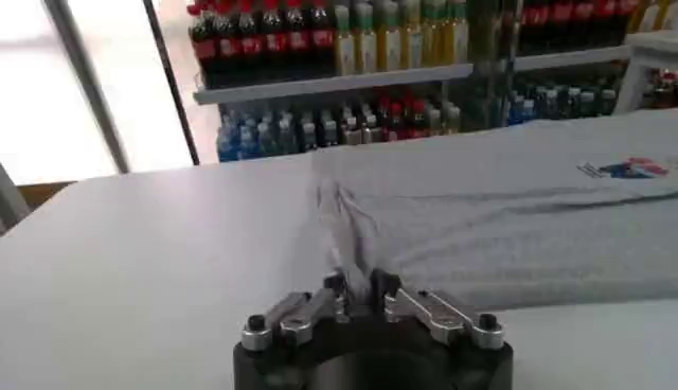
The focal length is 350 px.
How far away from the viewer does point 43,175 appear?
191.2 centimetres

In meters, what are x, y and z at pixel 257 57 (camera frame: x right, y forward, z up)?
(-0.249, 1.055, 0.429)

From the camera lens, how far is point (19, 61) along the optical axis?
160.3 cm

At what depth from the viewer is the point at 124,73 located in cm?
166.0

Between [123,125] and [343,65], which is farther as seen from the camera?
[123,125]

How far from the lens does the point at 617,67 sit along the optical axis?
1184 mm

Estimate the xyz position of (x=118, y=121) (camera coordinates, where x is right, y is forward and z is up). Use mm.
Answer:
(-1135, 1773, 399)

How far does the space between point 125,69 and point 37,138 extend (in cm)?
64.1

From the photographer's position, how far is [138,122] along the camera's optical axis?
1.790 m

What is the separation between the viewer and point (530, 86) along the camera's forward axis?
3.860 feet

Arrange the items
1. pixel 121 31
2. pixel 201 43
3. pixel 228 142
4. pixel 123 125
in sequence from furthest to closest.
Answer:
pixel 123 125, pixel 121 31, pixel 228 142, pixel 201 43

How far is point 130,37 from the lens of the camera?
158.5 centimetres

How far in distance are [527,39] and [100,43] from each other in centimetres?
177.2

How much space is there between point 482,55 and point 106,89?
1.697 meters

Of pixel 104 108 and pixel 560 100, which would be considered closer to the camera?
pixel 560 100

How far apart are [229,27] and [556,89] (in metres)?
1.090

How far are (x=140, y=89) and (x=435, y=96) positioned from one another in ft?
4.655

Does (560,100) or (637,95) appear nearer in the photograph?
(637,95)

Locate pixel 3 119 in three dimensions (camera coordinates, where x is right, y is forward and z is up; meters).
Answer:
(-1.674, 1.733, 0.399)

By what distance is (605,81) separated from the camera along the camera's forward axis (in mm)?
1196

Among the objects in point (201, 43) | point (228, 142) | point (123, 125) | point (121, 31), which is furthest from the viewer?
point (123, 125)

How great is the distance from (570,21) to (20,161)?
101.05 inches

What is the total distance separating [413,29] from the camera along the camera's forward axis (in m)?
1.077
